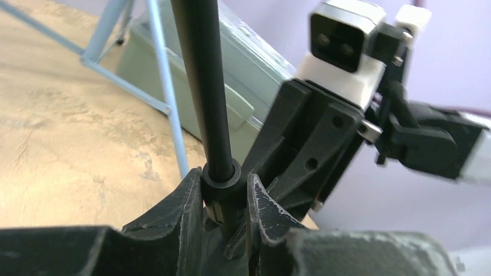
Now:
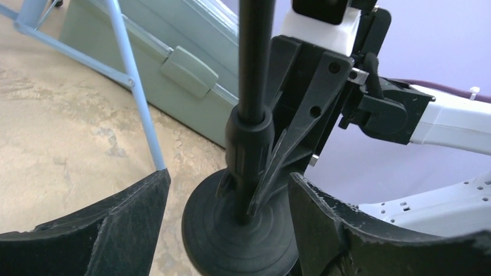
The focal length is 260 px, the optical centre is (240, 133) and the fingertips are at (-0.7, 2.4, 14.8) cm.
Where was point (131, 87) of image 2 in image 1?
[168, 114]
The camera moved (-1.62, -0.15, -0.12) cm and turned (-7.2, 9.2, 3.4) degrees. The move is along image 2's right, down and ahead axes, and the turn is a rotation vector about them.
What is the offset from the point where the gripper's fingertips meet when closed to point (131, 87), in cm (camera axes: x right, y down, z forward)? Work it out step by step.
Same point in image 1: (168, 114)
Lens distortion: small
Corrected for the turn = (168, 114) rotated by (7.2, -9.2, -3.4) degrees = (117, 84)
Shift in x = 117 − 131 = -14 px
Pixels from centre = 117 − 240 = -123 px
Depth = (focal length × move right − pixels from centre × move ahead) / shift = (260 × (-1.62) − (-123) × (-0.12)) / (-14) = (-421.2 − 14.76) / (-14) = -435.96 / (-14) = 31.1 cm
Right of the camera = (x − centre x) × depth / focal length = (131 − 240) × 31.1 / 260 = -13.0 cm
Down from the camera = (y − centre y) × depth / focal length = (87 − 133) × 31.1 / 260 = -5.5 cm
Offset = (right, down, depth) − fingertips = (-13.0, -5.5, 31.1) − (-0.7, 2.4, 14.8) = (-12.3, -7.9, 16.3) cm
Between the fingers? no
